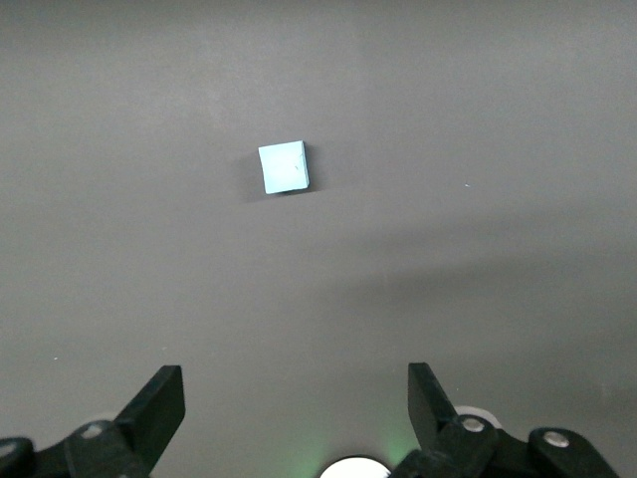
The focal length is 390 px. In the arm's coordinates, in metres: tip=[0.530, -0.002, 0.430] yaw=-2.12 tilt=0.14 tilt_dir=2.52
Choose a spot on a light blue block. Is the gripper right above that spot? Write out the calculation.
Light blue block: pixel (284, 164)
Where the gripper would land: (317, 221)
Error right in the picture ~ -0.042 m
Error up in the picture ~ 0.086 m
Picture right, in the arm's axes = (cos(yaw), sin(yaw)) = (cos(-2.12), sin(-2.12)) = (-0.522, -0.853)
Picture up, in the arm's axes = (-sin(yaw), cos(yaw)) = (0.853, -0.522)
Move = error right * picture right + error up * picture up = -0.042 * (-0.522, -0.853) + 0.086 * (0.853, -0.522) = (0.095, -0.009) m
Target = tip + move = (0.530, -0.002) + (0.095, -0.009) = (0.625, -0.011) m
Length of the move = sqrt(0.095**2 + (-0.009)**2) = 0.095 m
Lined up (within 0.02 m)? 0.095 >= 0.02, so no
